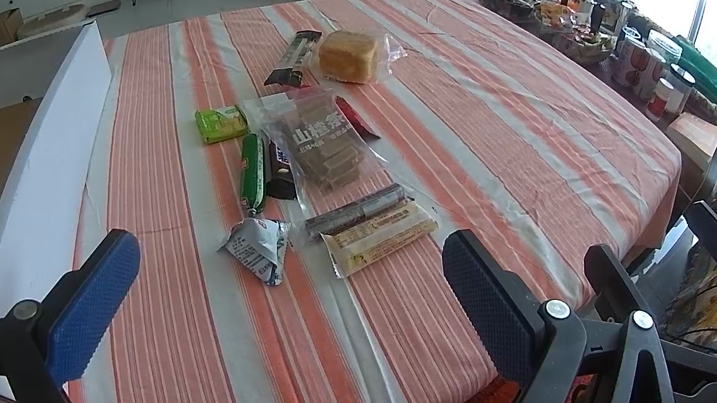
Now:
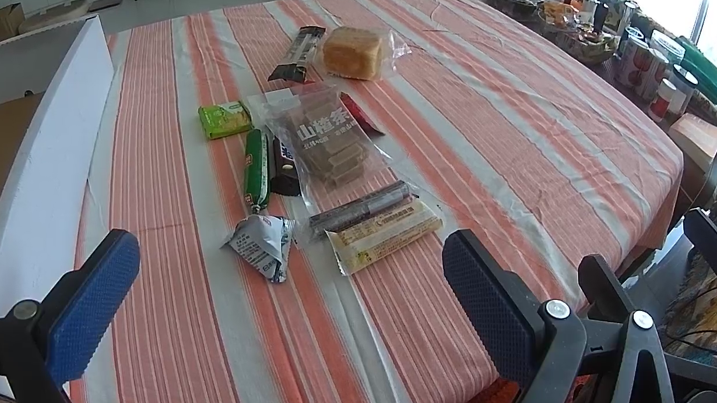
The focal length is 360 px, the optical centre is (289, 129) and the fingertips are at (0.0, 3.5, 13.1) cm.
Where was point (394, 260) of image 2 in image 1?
[389, 261]
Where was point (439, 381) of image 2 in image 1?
[435, 382]
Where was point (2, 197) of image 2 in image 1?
[1, 201]
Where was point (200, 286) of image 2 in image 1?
[196, 287]
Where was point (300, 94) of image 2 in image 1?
[296, 98]
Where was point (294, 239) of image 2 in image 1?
[290, 242]
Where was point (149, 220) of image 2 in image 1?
[146, 223]
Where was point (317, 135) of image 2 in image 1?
[312, 139]
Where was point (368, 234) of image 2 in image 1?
[363, 236]
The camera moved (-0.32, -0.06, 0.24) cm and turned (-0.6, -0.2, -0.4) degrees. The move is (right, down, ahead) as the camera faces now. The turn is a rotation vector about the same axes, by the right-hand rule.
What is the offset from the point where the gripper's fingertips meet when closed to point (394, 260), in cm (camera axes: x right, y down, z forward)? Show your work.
In image 1: (389, 261)
Lens distortion: small
Corrected for the turn = (389, 261) rotated by (0.6, 0.2, 0.4) degrees = (389, 258)
Parallax in x = 389 − 394 = -5 px, too small to triangulate
Estimated depth ≈ 26.3 cm
Right of the camera ≈ 8.3 cm
Down from the camera ≈ 10.3 cm
From the fingertips = (right, down, depth) − fingertips = (8.3, 10.3, 26.3) − (0.0, 3.5, 13.1) = (8.3, 6.8, 13.2) cm
Is that point where the fingertips would close? no
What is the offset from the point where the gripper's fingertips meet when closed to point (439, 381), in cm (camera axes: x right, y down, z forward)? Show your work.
In image 1: (435, 382)
Lens distortion: too large to triangulate
Estimated depth ≈ 18.3 cm
Right of the camera ≈ 10.2 cm
Down from the camera ≈ 17.1 cm
From the fingertips = (right, down, depth) − fingertips = (10.2, 17.1, 18.3) − (0.0, 3.5, 13.1) = (10.2, 13.6, 5.2) cm
Is that point where the fingertips would close? no
